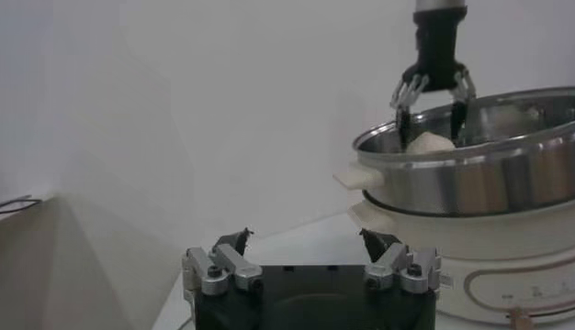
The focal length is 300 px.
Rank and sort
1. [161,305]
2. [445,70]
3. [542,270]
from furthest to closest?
[161,305] → [445,70] → [542,270]

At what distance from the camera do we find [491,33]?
26.90 inches

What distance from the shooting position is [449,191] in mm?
284

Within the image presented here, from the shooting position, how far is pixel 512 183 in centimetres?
26.2

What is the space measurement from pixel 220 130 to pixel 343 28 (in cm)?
35.4

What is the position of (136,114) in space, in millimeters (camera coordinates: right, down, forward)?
(-331, -112, 662)

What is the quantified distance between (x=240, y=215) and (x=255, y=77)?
32.7 centimetres

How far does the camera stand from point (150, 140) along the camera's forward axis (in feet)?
2.220

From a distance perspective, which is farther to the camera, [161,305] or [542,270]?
[161,305]

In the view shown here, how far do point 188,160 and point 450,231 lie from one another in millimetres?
562

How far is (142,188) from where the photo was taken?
0.698m

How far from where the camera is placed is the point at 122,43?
62.8 cm

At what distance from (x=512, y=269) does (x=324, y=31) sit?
0.559 metres

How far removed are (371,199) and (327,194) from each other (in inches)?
14.80

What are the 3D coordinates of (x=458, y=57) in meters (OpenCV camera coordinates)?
(0.396, -0.249, 0.690)

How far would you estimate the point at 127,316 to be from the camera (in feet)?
2.527

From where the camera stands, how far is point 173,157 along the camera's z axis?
0.690 metres

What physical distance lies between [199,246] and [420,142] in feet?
1.828

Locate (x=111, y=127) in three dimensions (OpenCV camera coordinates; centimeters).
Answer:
(-38.7, -8.2, 66.2)

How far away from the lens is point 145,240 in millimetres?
727

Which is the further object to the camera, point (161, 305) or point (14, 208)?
point (161, 305)

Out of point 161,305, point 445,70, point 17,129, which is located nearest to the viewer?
point 445,70

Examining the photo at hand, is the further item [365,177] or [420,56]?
[420,56]
